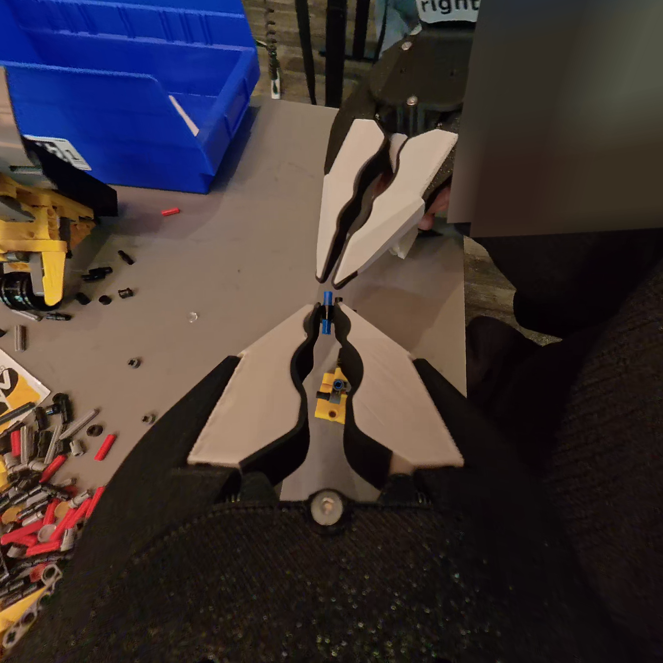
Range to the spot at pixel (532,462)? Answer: 18.3 cm
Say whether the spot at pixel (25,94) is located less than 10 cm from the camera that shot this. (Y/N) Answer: N
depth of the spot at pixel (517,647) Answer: 3.8 cm
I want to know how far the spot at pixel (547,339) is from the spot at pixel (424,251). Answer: 60.3 cm
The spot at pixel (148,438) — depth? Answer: 6.8 cm
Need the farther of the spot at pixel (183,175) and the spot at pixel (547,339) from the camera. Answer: the spot at pixel (547,339)
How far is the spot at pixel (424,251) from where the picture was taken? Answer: 26.7 cm
